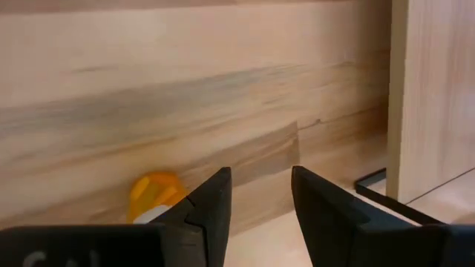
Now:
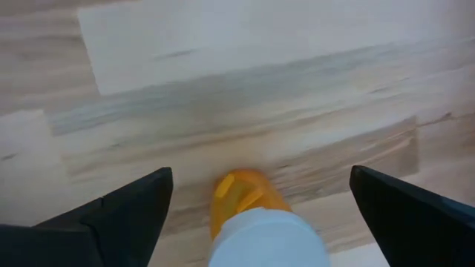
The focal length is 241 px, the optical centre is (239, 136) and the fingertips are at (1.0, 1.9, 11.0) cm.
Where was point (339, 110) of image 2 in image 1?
[237, 119]
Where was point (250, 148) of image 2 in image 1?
[162, 153]
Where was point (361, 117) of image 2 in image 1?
[255, 124]
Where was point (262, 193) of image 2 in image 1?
[175, 191]
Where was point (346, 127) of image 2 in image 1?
[243, 132]
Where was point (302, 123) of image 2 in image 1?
[207, 130]
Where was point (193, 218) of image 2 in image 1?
[112, 217]
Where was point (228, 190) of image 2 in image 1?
[144, 190]
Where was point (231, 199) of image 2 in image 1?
[148, 198]
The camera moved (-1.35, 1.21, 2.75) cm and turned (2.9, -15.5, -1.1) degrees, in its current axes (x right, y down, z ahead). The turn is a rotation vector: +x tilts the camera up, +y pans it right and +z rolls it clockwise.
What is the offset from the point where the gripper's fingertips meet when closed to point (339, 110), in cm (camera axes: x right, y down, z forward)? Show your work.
Same point in image 1: (237, 119)
Lens distortion: small
With the camera's turn undone = (237, 119) rotated by (-2.9, 15.5, 1.1) degrees = (304, 132)
Disparity in x = 304 - 339 = -35 px
Pixels from centre = 304 - 239 = 65 px
Depth = (focal length · move right - pixels from centre · move ahead) / disparity = (241 · (-1.35) - 65 · 2.75) / (-35) = (-325.35 - 178.75) / (-35) = -504.1 / (-35) = 14.4 cm
Right of the camera = (x - centre x) · depth / focal length = (339 - 239) · 14.4 / 241 = 6.0 cm
Down from the camera = (y - centre y) · depth / focal length = (110 - 136) · 14.4 / 241 = -1.6 cm
Offset = (right, down, depth) - fingertips = (6.0, -1.6, 14.4) - (1.0, 1.9, 11.0) = (5.0, -3.5, 3.4) cm
Would the fingertips close on that exact spot? no
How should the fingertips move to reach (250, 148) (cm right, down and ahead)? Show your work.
Same point in image 1: (162, 153)
Lens distortion: small
With the camera's turn undone = (162, 153) rotated by (-2.9, 15.5, 1.1) degrees = (229, 163)
Disparity in x = 229 - 250 = -21 px
Pixels from centre = 229 - 239 = -10 px
Depth = (focal length · move right - pixels from centre · move ahead) / disparity = (241 · (-1.35) - (-10) · 2.75) / (-21) = (-325.35 - (-27.5)) / (-21) = -297.85 / (-21) = 14.2 cm
Right of the camera = (x - centre x) · depth / focal length = (250 - 239) · 14.2 / 241 = 0.6 cm
Down from the camera = (y - centre y) · depth / focal length = (148 - 136) · 14.2 / 241 = 0.7 cm
Offset = (right, down, depth) - fingertips = (0.6, 0.7, 14.2) - (1.0, 1.9, 11.0) = (-0.4, -1.2, 3.2) cm
Would the fingertips close on that exact spot? no
